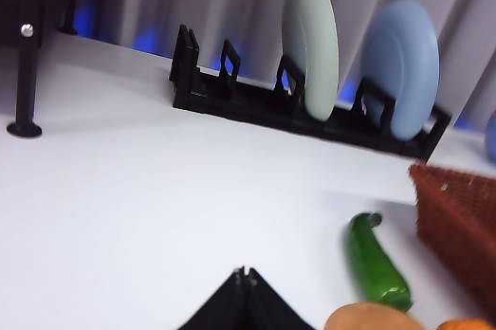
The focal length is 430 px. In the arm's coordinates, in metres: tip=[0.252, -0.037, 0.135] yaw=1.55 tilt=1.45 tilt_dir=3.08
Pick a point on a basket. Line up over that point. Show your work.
Basket: at (483, 256)
Going straight down, the gripper lands: below the image
Offset right in the image ≈ 0.222 m
Offset up in the image ≈ 0.184 m
Image right, in the arm's axes = (cos(yaw), sin(yaw)) = (cos(1.55), sin(1.55)) = (0.021, 1.000)
Image up, in the arm's axes = (-sin(yaw), cos(yaw)) = (-1.000, 0.021)
Move = offset right × image right + offset up × image up = 0.222 × (0.021, 1.000) + 0.184 × (-1.000, 0.021) = (-0.179, 0.226) m
Goal = tip + move = (0.252, -0.037) + (-0.179, 0.226) = (0.073, 0.189) m
Distance to move = √((-0.179)² + 0.226²) = 0.288 m
Lined up already (within 0.02 m)? 0.288 ≥ 0.02, so no
